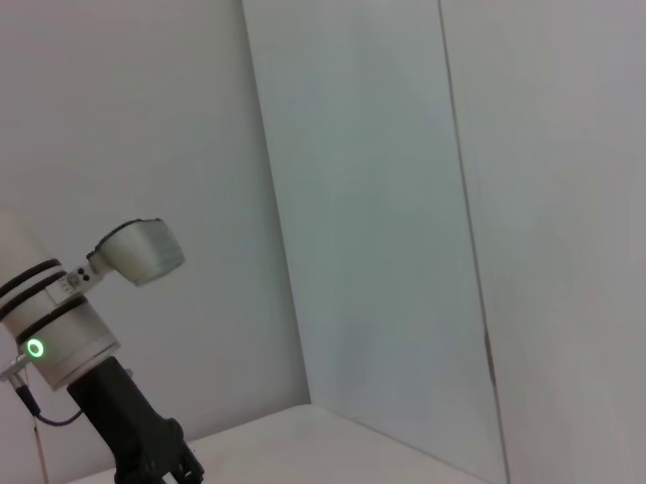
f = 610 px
Query: Depth to pixel [148, 344], please. In centimetres, please.
Result: 84.8 cm
Query: Next: pixel [97, 408] or pixel [368, 325], which is closer to the camera?
Result: pixel [97, 408]
Query: Is it the case that pixel [74, 360] lies farther from the camera than pixel [128, 39]?
Result: nope
Query: If you measured straight from pixel [148, 344] to pixel [74, 360] with a ruler, what would you get? In centimetres, please.
Result: 40.8 cm
Query: Say how far pixel [97, 408] is from pixel [272, 397]. In centimetres, please.
Result: 50.3 cm
Query: Camera-wise, pixel [272, 397] or pixel [328, 162], which is closer?
Result: pixel [328, 162]
Query: Estimate how far pixel [368, 325] lies from pixel [128, 39] in the physical scene. In centimetres, please.
Result: 49.6 cm
